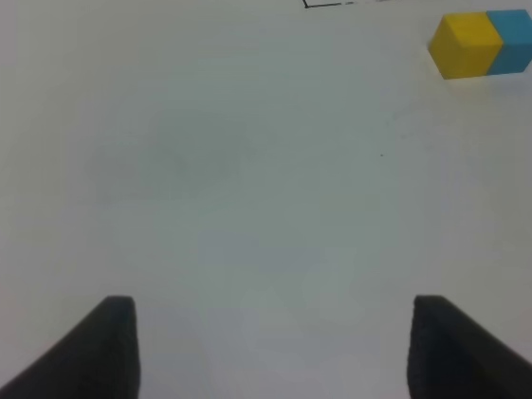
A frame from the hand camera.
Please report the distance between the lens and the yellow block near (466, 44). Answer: It's about 18.1 in away.
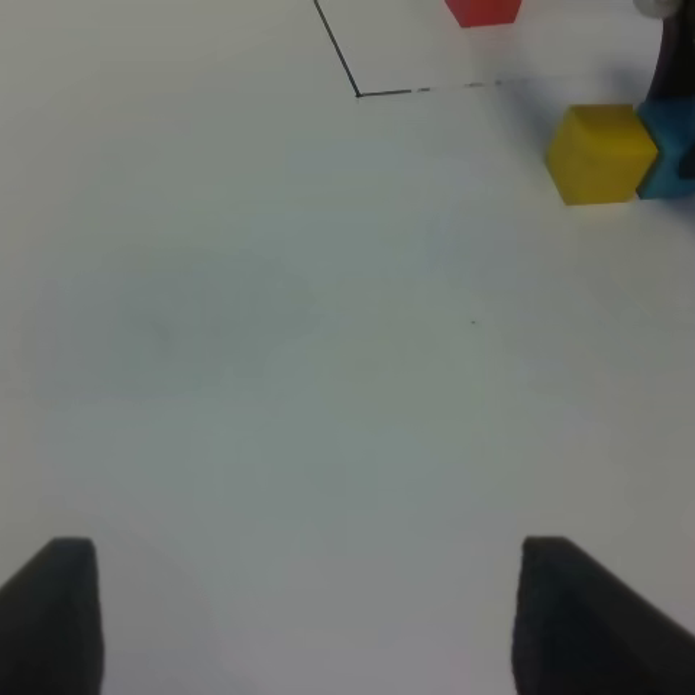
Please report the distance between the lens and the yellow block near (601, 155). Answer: It's about 18.1 in away.
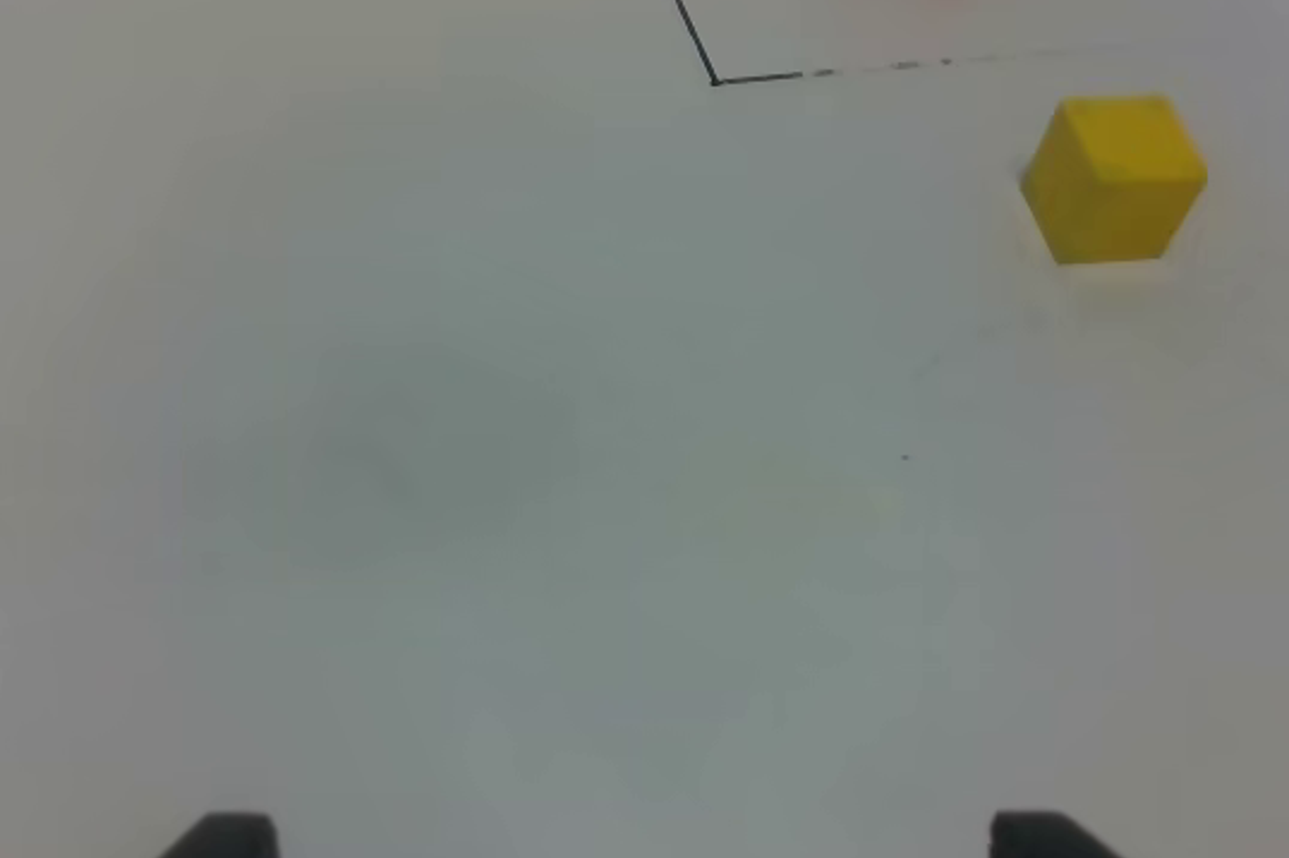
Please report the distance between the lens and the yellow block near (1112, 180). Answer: It's about 18.1 in away.
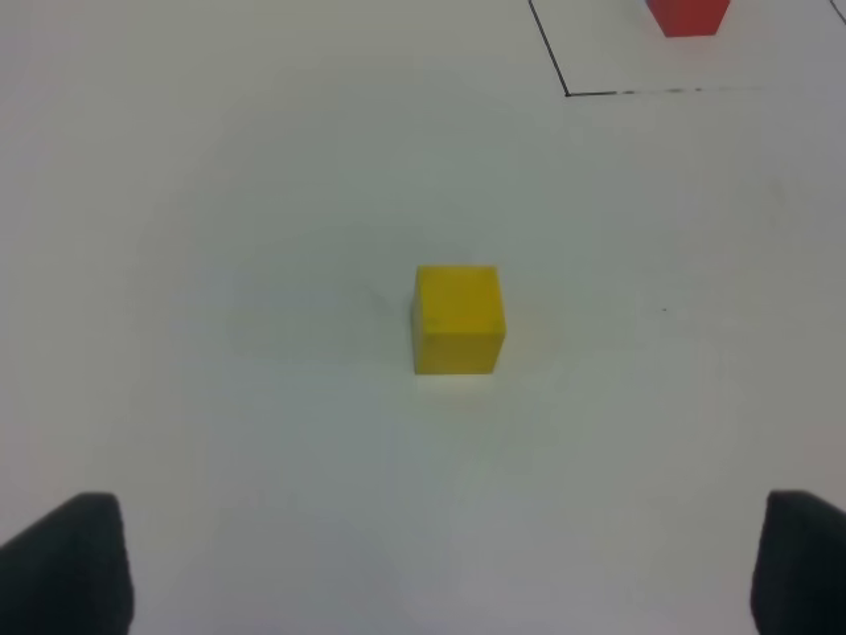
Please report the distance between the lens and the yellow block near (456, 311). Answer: It's about 14.4 in away.
